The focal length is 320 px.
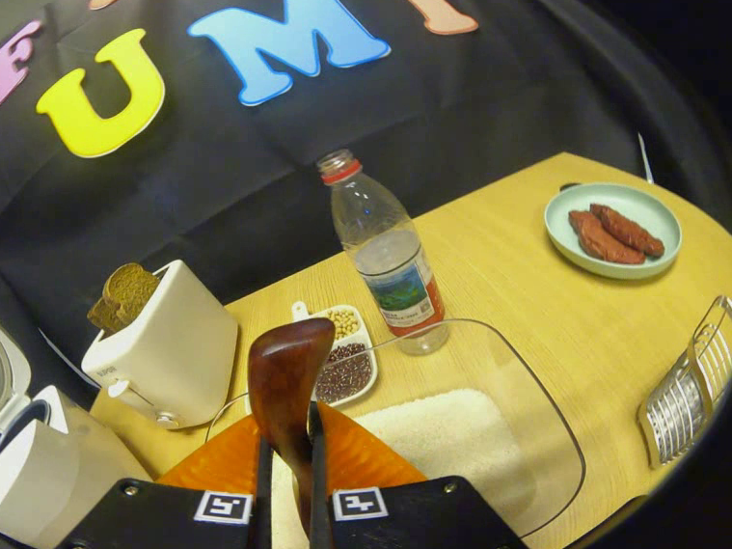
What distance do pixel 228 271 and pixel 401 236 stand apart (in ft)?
1.647

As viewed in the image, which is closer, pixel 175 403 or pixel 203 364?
pixel 175 403

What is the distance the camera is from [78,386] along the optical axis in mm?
570

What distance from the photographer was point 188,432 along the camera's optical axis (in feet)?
0.989

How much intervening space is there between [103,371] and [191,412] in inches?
4.64

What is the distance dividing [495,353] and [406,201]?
45.1 centimetres

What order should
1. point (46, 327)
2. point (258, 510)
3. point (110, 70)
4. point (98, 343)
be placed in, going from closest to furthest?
1. point (258, 510)
2. point (98, 343)
3. point (110, 70)
4. point (46, 327)

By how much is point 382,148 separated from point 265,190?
0.840ft

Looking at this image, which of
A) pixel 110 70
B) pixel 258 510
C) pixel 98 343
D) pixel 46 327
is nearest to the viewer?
pixel 258 510

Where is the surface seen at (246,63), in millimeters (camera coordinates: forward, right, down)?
(431, -195, -470)

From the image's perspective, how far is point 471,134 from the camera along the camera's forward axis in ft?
1.960

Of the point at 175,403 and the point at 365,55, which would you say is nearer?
the point at 175,403

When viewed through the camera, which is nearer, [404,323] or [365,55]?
[404,323]

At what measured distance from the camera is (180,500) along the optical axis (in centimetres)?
5.1

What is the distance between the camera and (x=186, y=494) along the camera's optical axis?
0.176 ft

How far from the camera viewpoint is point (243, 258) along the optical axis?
2.033ft

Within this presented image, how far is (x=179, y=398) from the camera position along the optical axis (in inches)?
10.71

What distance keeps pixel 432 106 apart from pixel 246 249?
0.533 meters

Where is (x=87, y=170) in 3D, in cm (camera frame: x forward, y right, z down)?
(41.7, -56.9, -26.6)

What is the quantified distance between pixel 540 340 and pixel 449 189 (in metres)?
0.479

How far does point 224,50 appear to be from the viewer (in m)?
0.404

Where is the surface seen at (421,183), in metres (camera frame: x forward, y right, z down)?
(0.635, 0.128, -0.217)

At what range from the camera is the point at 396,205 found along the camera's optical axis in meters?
0.241
